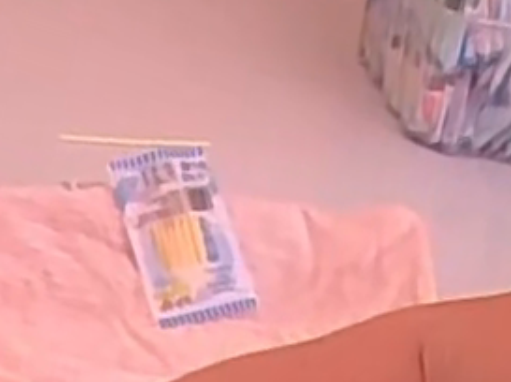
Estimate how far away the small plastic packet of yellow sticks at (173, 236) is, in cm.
68.8
